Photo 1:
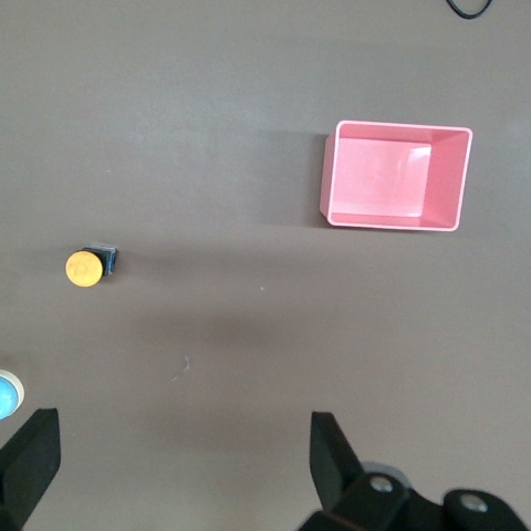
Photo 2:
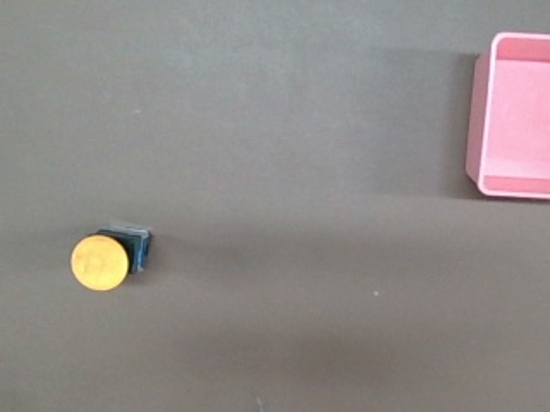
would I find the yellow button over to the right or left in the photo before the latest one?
Left
